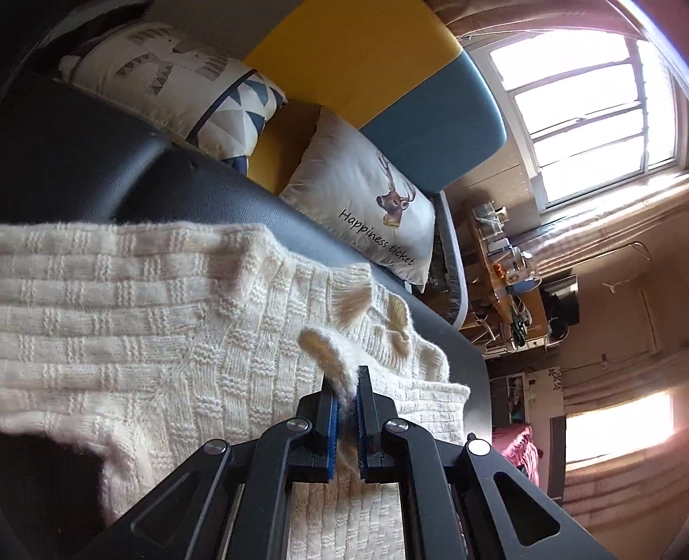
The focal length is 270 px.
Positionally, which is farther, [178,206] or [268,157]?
[268,157]

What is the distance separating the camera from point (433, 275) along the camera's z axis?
2.754 ft

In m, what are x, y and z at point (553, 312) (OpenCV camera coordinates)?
(1.954, 0.104, 1.914)

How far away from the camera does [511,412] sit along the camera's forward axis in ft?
6.92

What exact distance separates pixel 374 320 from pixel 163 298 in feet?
0.73

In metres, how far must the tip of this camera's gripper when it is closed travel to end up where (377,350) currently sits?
0.16

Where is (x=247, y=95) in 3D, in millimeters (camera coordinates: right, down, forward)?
(-183, -390, 366)

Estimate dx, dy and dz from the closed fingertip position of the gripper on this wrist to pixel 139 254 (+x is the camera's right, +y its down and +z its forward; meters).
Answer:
(-0.135, -0.066, 0.004)

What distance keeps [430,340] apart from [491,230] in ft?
3.19

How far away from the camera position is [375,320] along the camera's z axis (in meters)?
0.30

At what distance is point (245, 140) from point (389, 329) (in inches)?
15.88

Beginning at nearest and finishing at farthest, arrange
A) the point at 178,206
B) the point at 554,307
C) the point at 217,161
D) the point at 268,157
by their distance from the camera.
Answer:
the point at 178,206
the point at 217,161
the point at 268,157
the point at 554,307

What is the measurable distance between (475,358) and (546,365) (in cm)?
239.6

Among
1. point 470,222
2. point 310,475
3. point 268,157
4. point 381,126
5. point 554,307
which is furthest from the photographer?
point 554,307

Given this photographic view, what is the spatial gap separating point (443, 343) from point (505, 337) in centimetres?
138.7

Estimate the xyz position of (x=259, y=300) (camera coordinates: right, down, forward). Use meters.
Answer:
(-0.061, 0.000, 0.186)

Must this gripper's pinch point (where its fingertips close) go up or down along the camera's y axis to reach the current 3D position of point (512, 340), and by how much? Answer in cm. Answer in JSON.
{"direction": "down", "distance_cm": 22.9}

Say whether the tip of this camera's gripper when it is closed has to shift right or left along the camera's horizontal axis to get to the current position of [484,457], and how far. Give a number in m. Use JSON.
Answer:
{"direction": "right", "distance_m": 0.039}

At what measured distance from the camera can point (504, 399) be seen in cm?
218.9

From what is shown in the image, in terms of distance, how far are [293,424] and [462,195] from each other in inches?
53.52

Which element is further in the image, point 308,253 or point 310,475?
point 308,253

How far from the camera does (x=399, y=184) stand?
65.0cm

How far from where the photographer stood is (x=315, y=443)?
73 mm

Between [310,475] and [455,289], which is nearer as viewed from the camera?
[310,475]

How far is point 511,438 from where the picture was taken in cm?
139.4

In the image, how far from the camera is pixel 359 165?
555 millimetres

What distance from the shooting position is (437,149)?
0.69m
